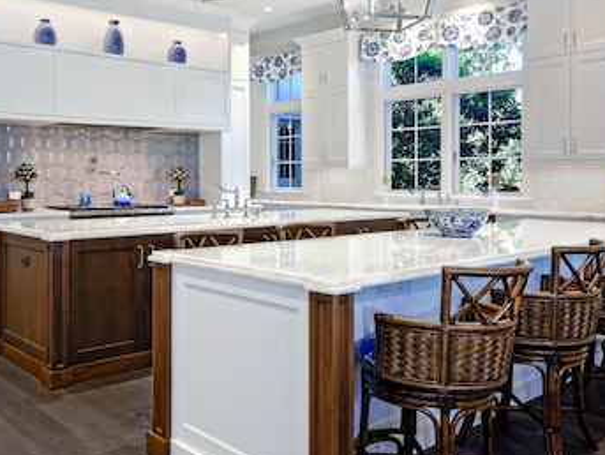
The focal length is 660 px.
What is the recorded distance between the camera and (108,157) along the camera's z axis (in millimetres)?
6857

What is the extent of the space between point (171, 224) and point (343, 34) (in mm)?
4460

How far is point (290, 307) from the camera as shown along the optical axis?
87.2 inches

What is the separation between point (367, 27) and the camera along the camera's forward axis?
3370mm

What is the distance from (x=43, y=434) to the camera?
293 centimetres

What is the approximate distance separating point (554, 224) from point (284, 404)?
290 centimetres

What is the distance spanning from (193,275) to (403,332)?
0.85m

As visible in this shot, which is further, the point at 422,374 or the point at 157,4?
the point at 157,4

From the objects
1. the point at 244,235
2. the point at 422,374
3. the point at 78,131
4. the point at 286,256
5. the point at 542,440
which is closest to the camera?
the point at 422,374

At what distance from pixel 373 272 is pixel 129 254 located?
6.92 feet

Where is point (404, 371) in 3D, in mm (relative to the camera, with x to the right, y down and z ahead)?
(322, 465, 2237)

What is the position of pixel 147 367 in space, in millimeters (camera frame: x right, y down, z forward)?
(-971, 875, 4064)

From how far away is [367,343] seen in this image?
249 centimetres

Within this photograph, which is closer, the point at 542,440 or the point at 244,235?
the point at 542,440

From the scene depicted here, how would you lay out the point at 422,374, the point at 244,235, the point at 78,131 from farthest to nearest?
the point at 78,131 → the point at 244,235 → the point at 422,374

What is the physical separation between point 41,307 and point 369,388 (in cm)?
217

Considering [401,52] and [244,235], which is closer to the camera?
[244,235]

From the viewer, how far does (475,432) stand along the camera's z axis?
3.23m

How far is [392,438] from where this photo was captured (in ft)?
8.65

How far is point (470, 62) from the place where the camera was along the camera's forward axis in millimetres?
7356

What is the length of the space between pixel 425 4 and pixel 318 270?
1597 millimetres

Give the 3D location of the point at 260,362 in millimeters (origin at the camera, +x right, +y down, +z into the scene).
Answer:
(-154, 471, 2335)

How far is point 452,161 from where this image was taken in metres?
7.50
